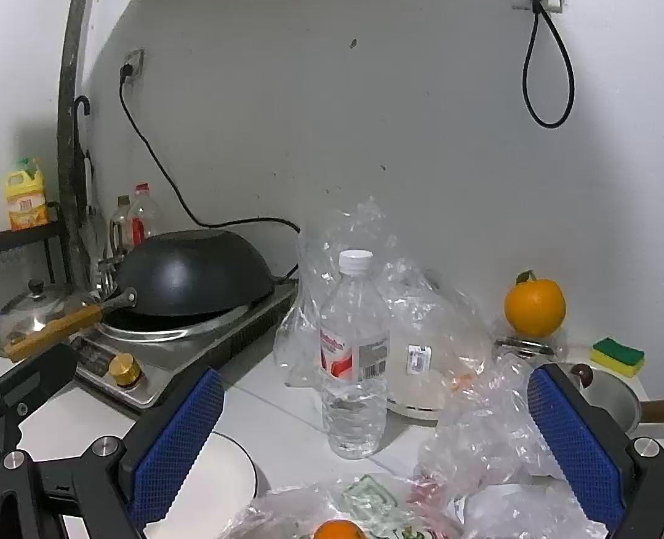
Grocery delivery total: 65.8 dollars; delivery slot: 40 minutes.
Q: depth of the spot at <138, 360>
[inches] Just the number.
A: 17.5
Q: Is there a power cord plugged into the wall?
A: Yes, there is.
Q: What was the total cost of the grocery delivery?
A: 65.8 dollars
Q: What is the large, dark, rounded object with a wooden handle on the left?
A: It is a wok turned upside down.
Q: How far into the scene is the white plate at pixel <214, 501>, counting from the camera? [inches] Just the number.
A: 12.3
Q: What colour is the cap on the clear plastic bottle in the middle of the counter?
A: The cap is white.
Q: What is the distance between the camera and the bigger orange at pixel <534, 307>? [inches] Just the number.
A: 19.0
